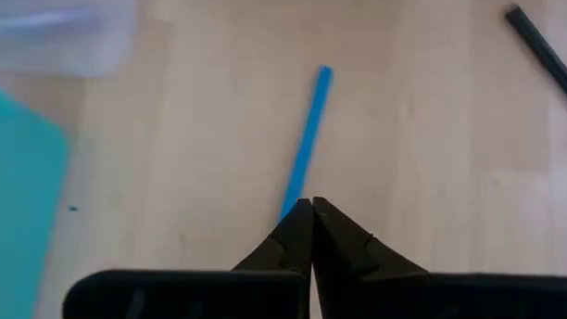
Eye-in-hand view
How far back from the lens is the point at 310,72? A rough figure will do. Answer in a sentence. Answer: Seen from the camera, the point at 310,72 lies at a depth of 17 centimetres.
Would you say the point at 90,3 or the point at 209,241 is farther from the camera? Answer in a sentence. Answer: Between the point at 90,3 and the point at 209,241, the more distant from the lens is the point at 90,3.
From where this photo was taken, how far away is the point at 454,102? A rough figure will do. Answer in a sentence. Answer: The z-distance from the camera to the point at 454,102 is 17 centimetres.
how far is it the point at 209,241 to the point at 211,115
A rough figure will do. Answer in a sentence. Answer: The point at 209,241 and the point at 211,115 sit about 7 centimetres from each other.
So how far away from us is the point at 211,115 in this picture? A rough figure will do. Answer in a sentence. Answer: The estimated depth of the point at 211,115 from the camera is 17 centimetres.
